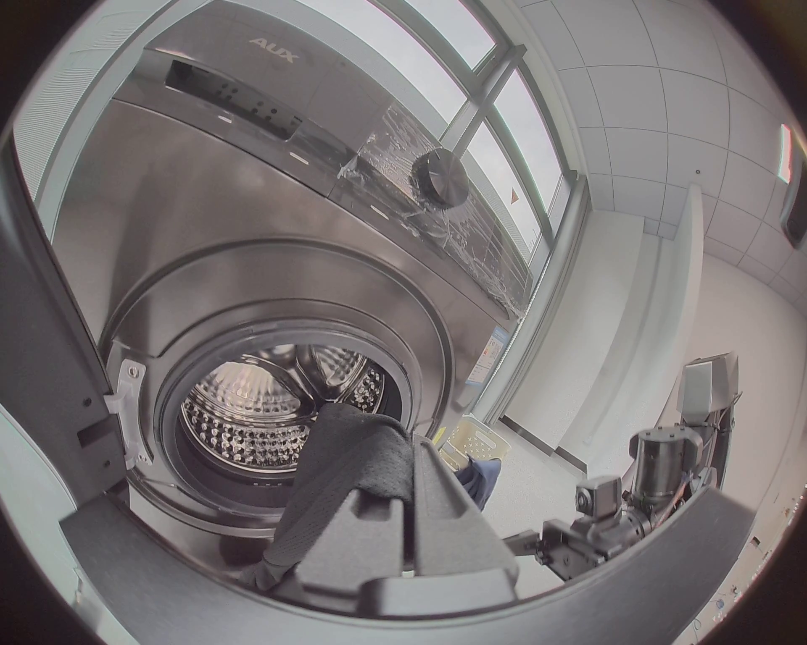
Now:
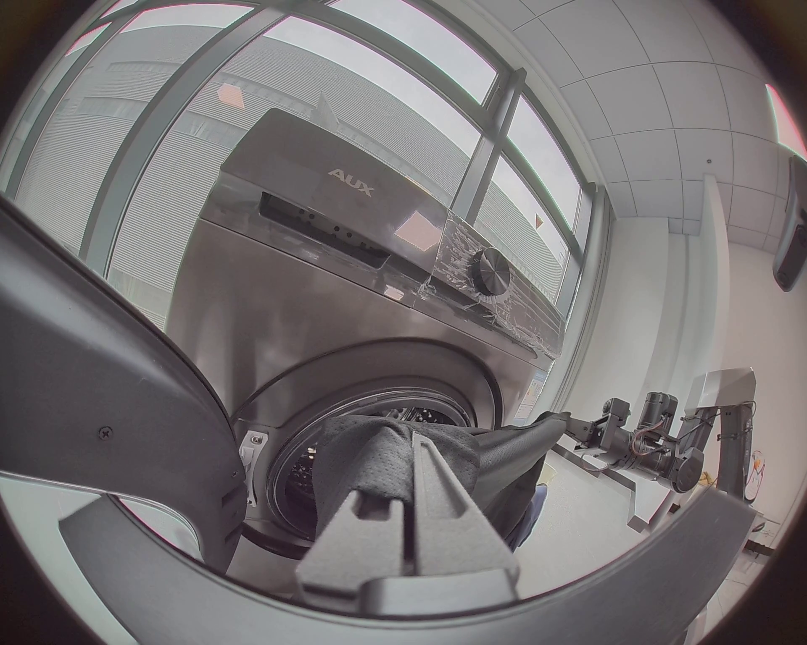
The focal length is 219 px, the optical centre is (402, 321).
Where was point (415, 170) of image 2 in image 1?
hidden
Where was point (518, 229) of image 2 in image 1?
[491, 200]
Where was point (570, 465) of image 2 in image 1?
[523, 442]
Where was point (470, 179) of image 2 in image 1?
[448, 140]
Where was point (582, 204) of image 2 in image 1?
[560, 189]
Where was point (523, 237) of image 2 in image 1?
[496, 209]
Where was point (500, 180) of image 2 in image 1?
[478, 150]
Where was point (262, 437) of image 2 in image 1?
[137, 369]
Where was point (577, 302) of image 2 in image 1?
[542, 284]
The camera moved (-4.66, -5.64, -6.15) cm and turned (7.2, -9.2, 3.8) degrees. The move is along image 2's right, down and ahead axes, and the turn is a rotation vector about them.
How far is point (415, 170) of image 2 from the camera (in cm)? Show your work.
In image 1: hidden, so can't triangulate
Depth ≈ 98.8 cm
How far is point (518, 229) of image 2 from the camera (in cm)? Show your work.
In image 1: (491, 200)
Lens distortion: too large to triangulate
Depth ≈ 131.3 cm
